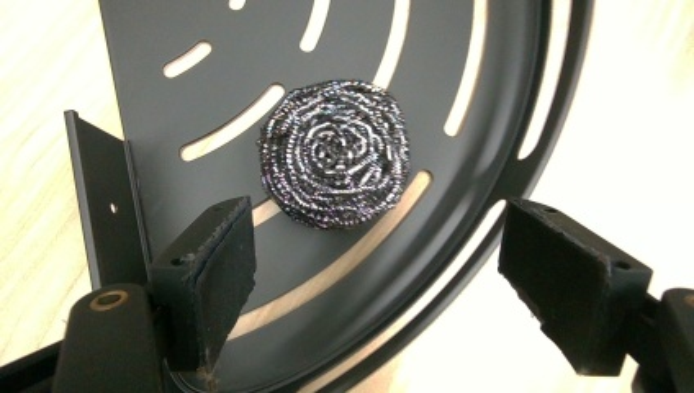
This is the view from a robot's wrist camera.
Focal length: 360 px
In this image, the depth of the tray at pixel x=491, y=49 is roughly 7.0 inches.
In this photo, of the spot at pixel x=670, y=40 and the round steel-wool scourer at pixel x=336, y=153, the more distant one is the spot at pixel x=670, y=40.
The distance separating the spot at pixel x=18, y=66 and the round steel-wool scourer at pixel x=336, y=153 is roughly 6.3 inches.
